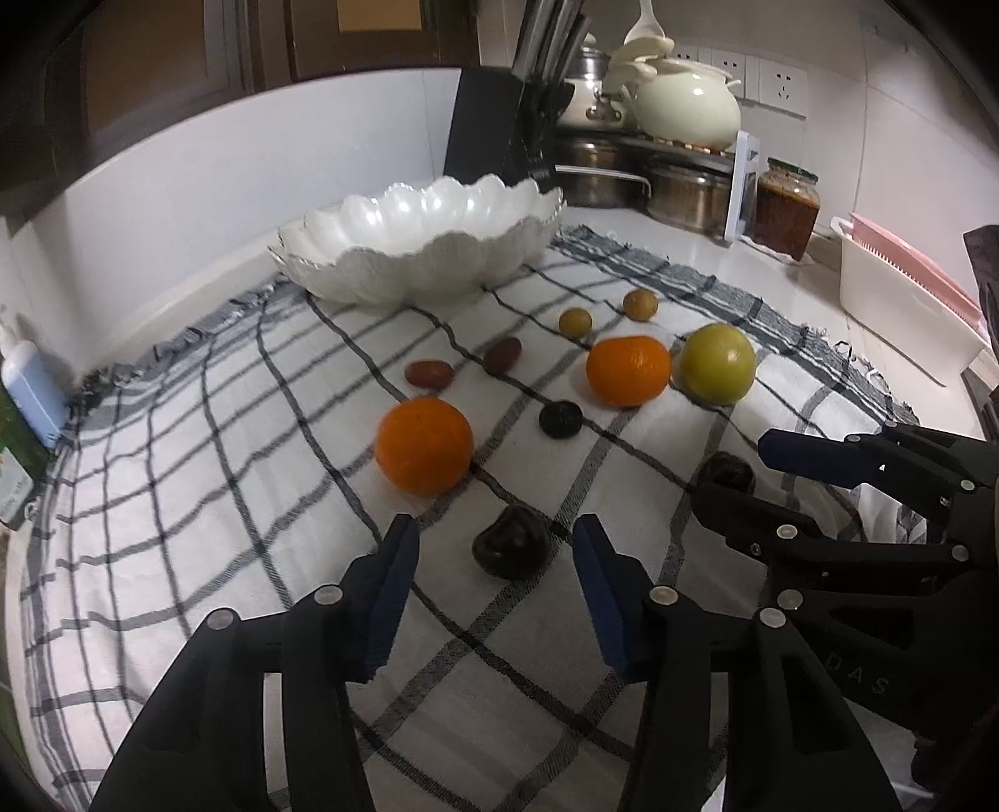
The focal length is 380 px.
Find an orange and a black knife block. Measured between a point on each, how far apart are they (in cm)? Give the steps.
Orange: pixel (424, 446), depth ≈ 15.7 cm
Black knife block: pixel (504, 119), depth ≈ 34.5 cm
Difference across the image ≈ 36.7 cm
Depth difference = 34.5 - 15.7 = 18.8 cm
Total distance = sqrt(difference across the image^2 + depth difference^2) = sqrt(36.7^2 + 18.8^2) = 41.2 cm
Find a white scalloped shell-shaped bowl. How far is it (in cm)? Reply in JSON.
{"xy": [442, 240], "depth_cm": 22.5}
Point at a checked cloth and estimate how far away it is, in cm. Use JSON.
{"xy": [220, 475], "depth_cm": 18.7}
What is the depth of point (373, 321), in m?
0.291
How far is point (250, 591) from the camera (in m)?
0.137
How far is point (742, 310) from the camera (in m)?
0.284
